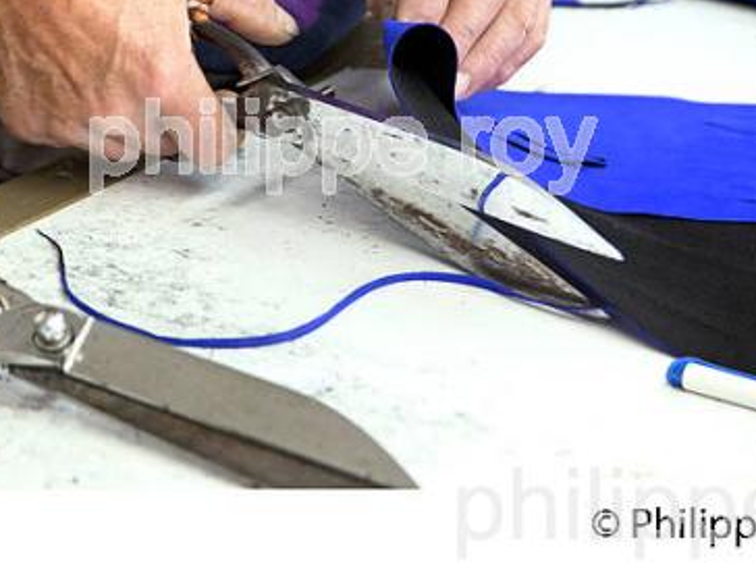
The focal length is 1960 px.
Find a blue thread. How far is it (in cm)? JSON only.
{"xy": [302, 327], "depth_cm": 82.4}
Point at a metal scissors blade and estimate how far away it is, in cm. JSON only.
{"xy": [196, 406], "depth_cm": 73.3}
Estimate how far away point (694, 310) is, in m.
0.85
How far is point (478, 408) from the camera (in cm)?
78.4
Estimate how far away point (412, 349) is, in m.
0.82
